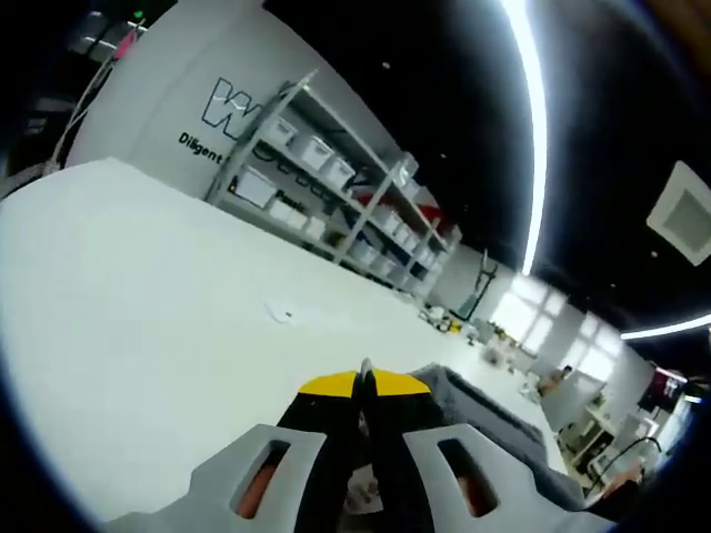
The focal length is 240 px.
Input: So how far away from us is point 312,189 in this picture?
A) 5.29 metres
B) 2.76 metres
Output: B
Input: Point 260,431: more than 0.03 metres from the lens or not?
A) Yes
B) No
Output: A
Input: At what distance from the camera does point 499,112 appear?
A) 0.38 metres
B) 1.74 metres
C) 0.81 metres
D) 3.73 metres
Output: B
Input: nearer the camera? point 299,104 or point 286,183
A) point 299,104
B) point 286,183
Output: A
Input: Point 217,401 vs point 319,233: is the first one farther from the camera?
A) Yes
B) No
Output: B
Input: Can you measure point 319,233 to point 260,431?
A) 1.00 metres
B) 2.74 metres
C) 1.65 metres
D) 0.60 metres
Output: B
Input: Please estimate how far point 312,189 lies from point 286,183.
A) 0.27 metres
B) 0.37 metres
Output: B
